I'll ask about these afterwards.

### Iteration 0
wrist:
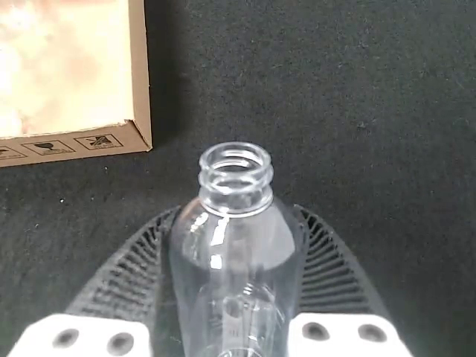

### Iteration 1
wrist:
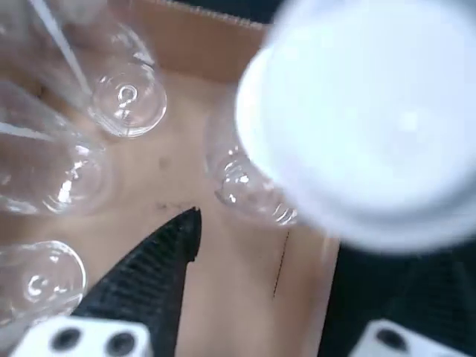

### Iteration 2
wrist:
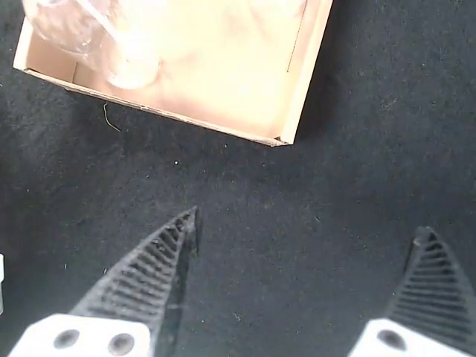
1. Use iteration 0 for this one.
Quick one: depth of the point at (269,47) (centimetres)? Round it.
26
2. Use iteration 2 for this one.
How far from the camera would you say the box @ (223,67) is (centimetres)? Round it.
23
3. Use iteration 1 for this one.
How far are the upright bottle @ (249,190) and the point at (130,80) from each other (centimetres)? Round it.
8
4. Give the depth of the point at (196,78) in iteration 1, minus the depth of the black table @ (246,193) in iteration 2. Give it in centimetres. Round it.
-6
